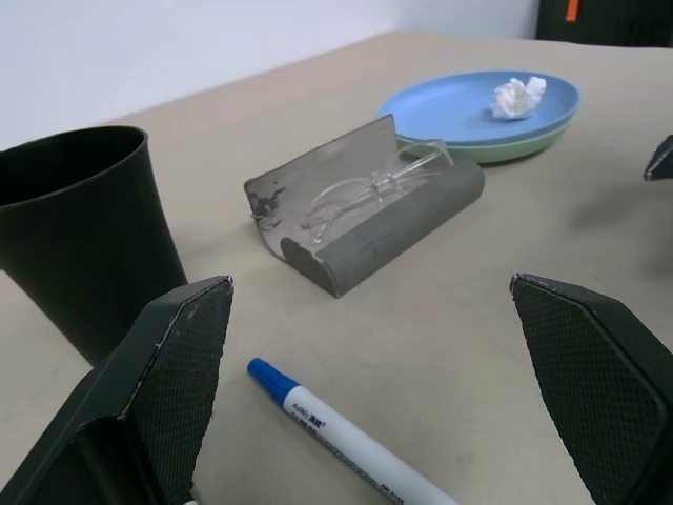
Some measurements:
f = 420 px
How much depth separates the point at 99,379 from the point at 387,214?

Approximately 220 millimeters

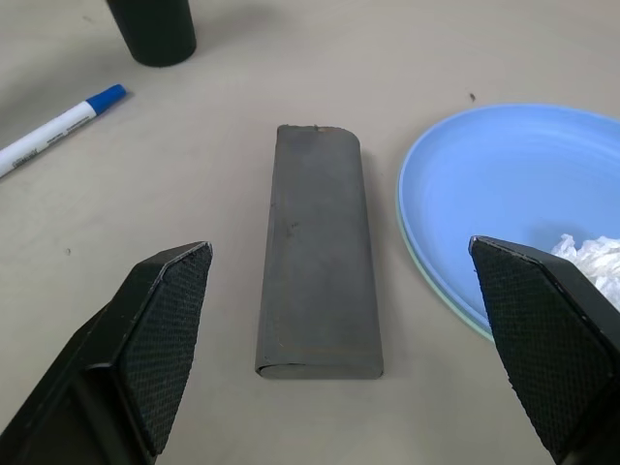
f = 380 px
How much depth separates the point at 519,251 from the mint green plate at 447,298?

Approximately 116 millimeters

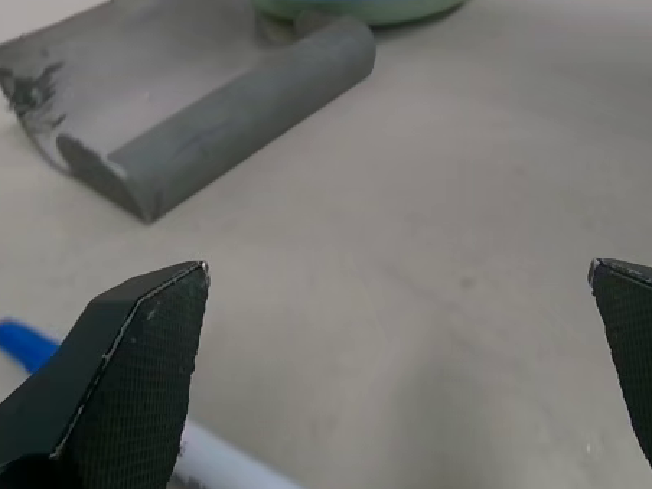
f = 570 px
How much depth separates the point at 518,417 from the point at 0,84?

Approximately 96 millimeters

